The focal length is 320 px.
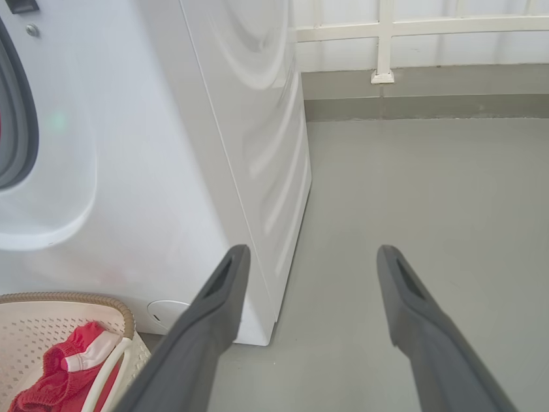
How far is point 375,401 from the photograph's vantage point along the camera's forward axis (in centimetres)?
38.8

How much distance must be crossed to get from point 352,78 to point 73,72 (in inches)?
35.28

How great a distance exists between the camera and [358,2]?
840 mm

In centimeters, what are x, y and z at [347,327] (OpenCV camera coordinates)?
(10.9, 18.1, 47.1)

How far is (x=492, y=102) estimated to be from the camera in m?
0.81

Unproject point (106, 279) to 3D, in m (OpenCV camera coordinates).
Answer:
(-0.208, 0.092, 0.415)

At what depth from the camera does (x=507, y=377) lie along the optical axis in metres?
0.37

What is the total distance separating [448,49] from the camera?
0.93 meters

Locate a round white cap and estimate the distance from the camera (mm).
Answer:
(166,311), 438 mm

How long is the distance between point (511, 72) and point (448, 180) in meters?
0.52

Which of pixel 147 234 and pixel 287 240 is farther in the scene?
pixel 287 240

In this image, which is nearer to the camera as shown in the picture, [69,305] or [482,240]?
[69,305]

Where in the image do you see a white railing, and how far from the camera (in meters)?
(472, 27), 0.807 meters

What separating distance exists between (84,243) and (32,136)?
0.12m

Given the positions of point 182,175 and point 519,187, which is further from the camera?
point 519,187

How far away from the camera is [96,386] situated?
1.062 feet

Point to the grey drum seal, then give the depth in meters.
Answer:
[15,130], 0.296 meters

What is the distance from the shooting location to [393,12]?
2.677ft

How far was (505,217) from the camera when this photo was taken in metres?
0.57

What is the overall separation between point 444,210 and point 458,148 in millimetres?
239
